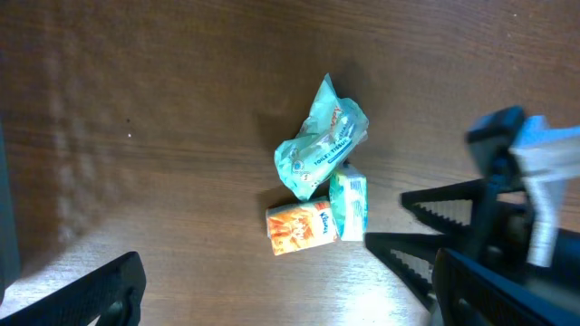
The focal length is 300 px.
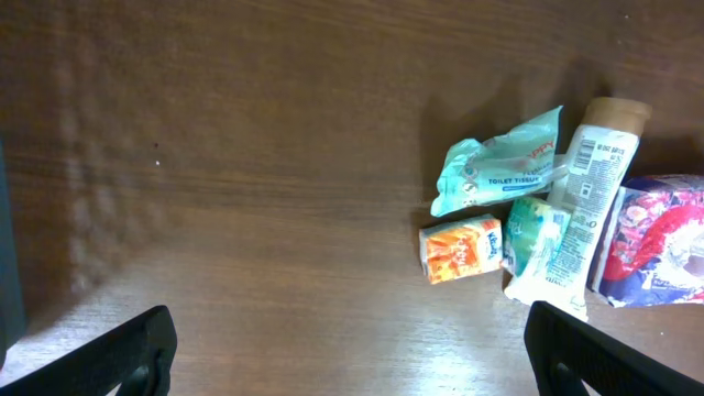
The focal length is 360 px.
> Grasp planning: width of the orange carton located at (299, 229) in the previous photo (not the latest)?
Roughly 0.074 m
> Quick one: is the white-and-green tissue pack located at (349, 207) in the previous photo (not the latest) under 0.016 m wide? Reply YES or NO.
NO
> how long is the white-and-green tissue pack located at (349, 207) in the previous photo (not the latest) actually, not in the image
Roughly 0.085 m
